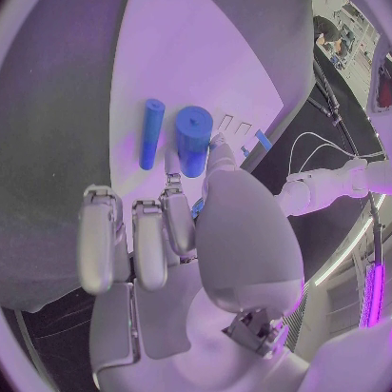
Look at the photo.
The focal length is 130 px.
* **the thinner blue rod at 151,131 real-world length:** 49 millimetres
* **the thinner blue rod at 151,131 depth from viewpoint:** 85 millimetres
